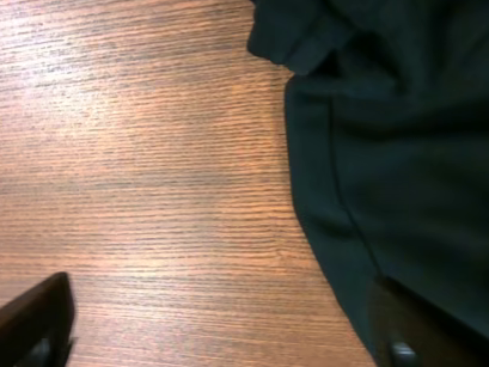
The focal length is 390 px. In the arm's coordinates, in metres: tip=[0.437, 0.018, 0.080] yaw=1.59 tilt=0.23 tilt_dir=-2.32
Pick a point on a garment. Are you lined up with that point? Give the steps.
Garment: at (440, 34)
Where the gripper would land: (261, 175)
Error right in the image ~ 0.062 m
Error up in the image ~ 0.064 m
Image right, in the arm's axes = (cos(yaw), sin(yaw)) = (cos(1.59), sin(1.59)) = (-0.019, 1.000)
Image up, in the arm's axes = (-sin(yaw), cos(yaw)) = (-1.000, -0.019)
Move = error right * image right + error up * image up = 0.062 * (-0.019, 1.000) + 0.064 * (-1.000, -0.019) = (-0.065, 0.061) m
Goal = tip + move = (0.437, 0.018) + (-0.065, 0.061) = (0.372, 0.079) m
Distance to move = sqrt((-0.065)**2 + 0.061**2) = 0.089 m
Lined up (within 0.02 m)? 0.089 >= 0.02, so no
